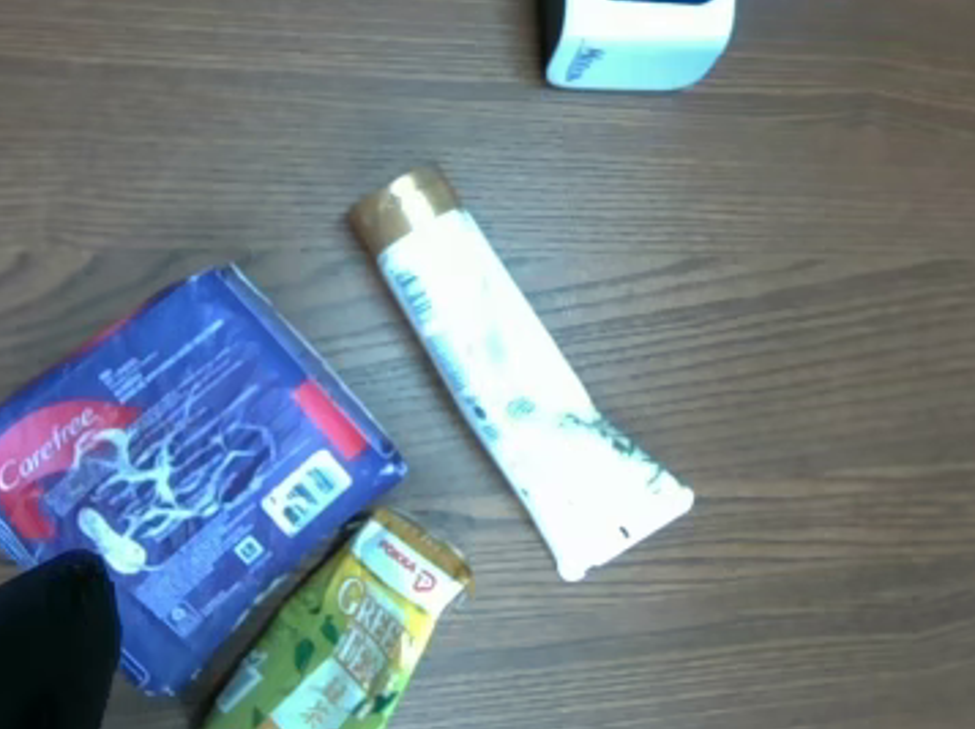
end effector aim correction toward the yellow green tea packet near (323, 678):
3.9 inches to the left; 9.2 inches down
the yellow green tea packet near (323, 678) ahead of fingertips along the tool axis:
7.3 inches
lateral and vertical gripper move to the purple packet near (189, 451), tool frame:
5.8 inches to the left; 5.5 inches down
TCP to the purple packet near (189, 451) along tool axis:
8.4 inches
